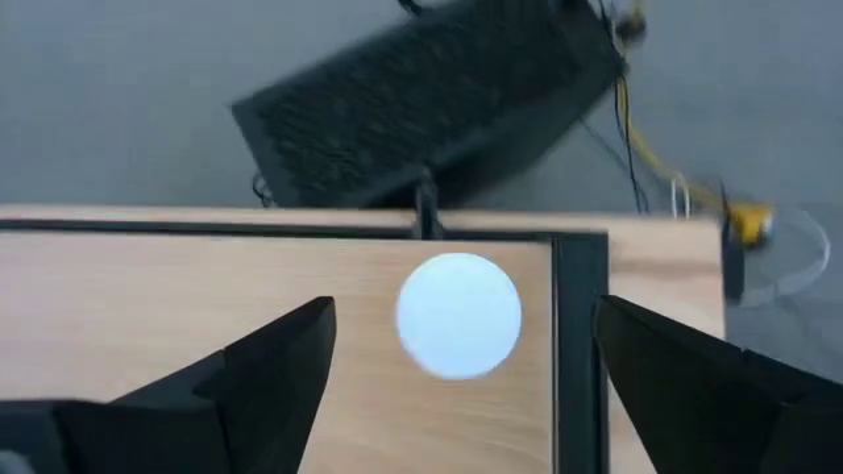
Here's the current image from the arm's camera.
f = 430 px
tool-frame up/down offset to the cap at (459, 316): 2.2 cm down
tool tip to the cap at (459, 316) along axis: 3.4 cm
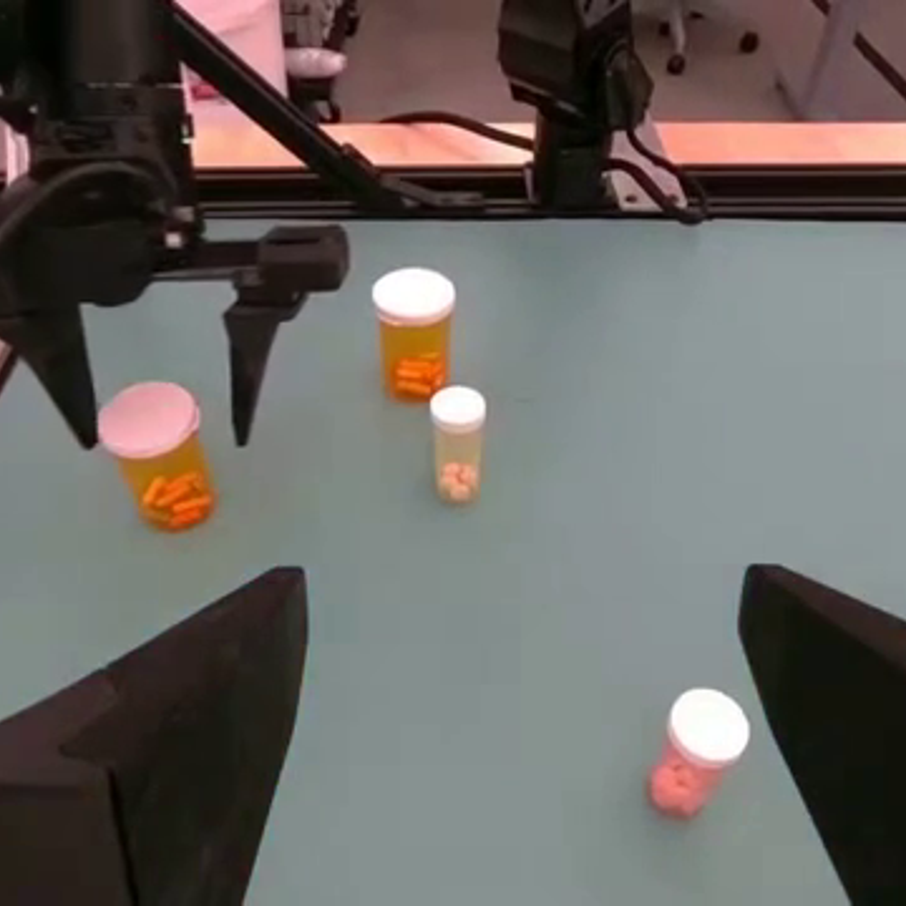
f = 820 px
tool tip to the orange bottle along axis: 25.3 cm
